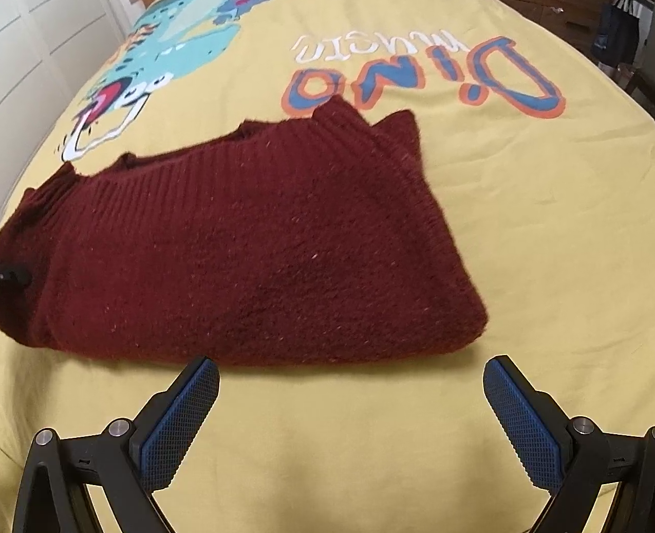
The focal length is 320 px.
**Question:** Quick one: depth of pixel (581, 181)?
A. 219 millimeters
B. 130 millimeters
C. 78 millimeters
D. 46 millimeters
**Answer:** A

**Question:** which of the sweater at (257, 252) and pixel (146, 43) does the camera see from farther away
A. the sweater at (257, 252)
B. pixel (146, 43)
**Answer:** B

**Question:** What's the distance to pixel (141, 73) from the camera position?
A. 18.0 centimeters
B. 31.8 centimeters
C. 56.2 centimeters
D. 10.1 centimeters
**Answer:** C

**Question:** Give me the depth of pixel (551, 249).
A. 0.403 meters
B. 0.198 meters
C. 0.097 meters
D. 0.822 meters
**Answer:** B

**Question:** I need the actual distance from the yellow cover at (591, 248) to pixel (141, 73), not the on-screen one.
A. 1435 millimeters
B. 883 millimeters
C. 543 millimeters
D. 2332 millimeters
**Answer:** B

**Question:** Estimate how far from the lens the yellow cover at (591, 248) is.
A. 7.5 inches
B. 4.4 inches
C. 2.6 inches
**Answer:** A

